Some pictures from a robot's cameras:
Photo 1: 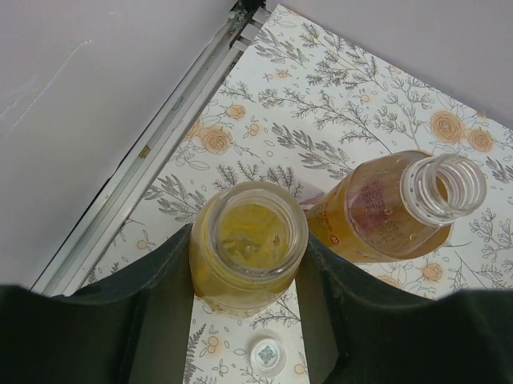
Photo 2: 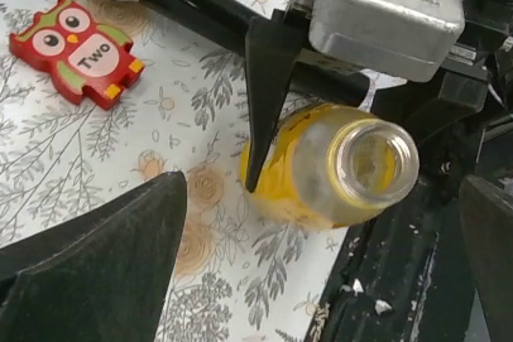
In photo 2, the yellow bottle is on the right.
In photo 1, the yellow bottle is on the right.
